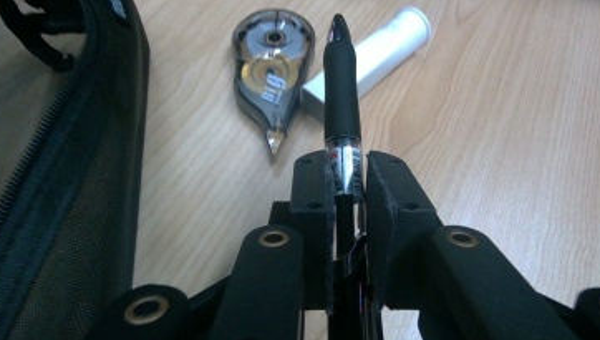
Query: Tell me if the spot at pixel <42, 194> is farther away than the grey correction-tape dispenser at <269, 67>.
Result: no
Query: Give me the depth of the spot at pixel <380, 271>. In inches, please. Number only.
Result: 3.2
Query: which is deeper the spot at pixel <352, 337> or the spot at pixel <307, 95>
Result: spot at pixel <307, 95>
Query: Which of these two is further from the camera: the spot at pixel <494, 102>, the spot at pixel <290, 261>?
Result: spot at pixel <494, 102>
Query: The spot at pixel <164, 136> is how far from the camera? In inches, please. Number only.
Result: 7.6
